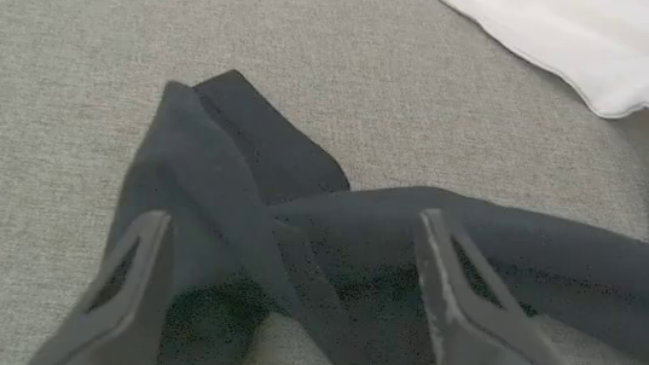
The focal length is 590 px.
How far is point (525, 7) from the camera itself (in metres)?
0.337

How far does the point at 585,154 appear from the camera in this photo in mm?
267

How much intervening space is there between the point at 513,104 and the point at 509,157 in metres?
0.039

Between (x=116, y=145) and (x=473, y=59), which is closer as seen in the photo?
(x=116, y=145)

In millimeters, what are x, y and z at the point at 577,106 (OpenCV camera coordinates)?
(123, -37, 291)

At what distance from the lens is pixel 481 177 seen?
0.800ft

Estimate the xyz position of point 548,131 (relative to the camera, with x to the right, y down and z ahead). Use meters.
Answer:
(0.102, -0.024, 0.273)

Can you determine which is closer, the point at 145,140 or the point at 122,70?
the point at 145,140

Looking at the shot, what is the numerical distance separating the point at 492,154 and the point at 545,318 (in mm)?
73

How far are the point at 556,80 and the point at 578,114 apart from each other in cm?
2.6

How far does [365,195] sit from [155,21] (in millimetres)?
147

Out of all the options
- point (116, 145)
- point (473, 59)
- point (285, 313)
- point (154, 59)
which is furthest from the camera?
point (473, 59)

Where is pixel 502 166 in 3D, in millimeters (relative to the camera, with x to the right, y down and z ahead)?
(74, -7, 250)

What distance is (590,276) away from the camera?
0.649 feet

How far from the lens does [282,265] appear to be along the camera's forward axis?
0.572ft

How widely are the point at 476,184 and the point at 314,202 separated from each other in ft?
0.254

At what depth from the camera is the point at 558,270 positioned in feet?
0.645

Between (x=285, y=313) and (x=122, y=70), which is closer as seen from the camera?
(x=285, y=313)

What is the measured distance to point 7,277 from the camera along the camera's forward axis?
182 mm

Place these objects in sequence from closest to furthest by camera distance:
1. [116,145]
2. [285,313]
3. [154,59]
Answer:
[285,313], [116,145], [154,59]

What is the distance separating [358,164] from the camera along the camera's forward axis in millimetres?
235

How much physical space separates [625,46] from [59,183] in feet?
0.933

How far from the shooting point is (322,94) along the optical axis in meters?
0.259
